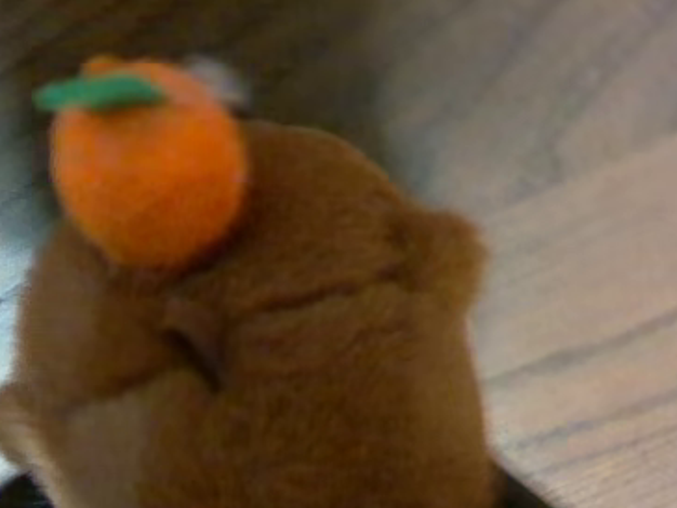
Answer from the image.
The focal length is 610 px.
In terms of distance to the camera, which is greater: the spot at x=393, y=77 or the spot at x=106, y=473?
the spot at x=393, y=77
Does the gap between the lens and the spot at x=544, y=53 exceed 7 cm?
yes
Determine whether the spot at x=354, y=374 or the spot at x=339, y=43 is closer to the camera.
the spot at x=354, y=374
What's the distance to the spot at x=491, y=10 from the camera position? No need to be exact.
11 cm
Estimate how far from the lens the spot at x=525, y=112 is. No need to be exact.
12 cm
